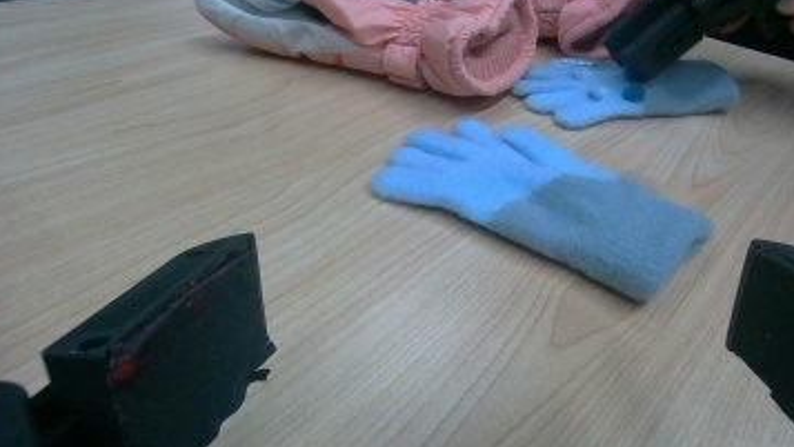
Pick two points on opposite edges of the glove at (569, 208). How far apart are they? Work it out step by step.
Real size ≈ 13.0 cm
Edges: (408, 144), (689, 257)
Apparent size = √((689 − 408)² + (257 − 144)²) = 303 px
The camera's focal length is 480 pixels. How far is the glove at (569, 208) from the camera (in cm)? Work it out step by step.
Depth = focal length × real size / apparent size = 480 × 13.0 / 303 = 20.6 cm
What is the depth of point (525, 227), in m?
0.18
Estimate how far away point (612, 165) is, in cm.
24.2
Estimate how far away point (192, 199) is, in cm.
19.9
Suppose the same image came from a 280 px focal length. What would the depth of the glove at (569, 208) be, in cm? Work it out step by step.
Depth = focal length × real size / apparent size = 280 × 13.0 / 303 = 12.0 cm
